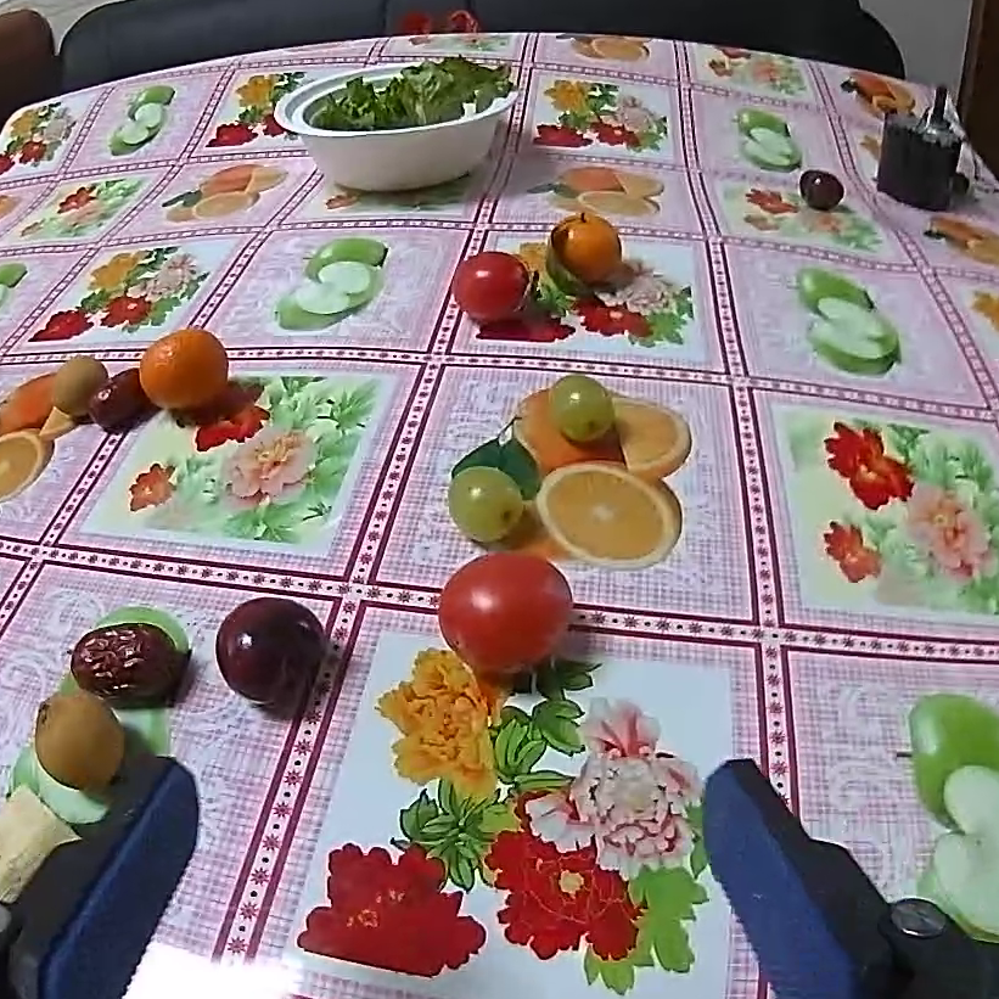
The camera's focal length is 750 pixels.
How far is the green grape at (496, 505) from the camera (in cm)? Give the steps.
Physical span: about 2.2 cm
Endpoints: (449, 505), (523, 505)
Span in the image = 523 - 449 = 74 px
Distance from the camera = focal length * physical span / span in the image = 750 * 2.2 / 74 = 22.3 cm
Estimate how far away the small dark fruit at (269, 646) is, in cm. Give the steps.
Physical span: about 2.8 cm
Endpoints: (242, 695), (295, 602)
Span in the image = sqrt((295 - 242)^2 + (695 - 602)^2) = 107 px
Distance from the camera = focal length * physical span / span in the image = 750 * 2.8 / 107 = 19.6 cm
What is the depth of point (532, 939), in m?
0.151
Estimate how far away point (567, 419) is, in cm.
25.1
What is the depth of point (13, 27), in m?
1.263
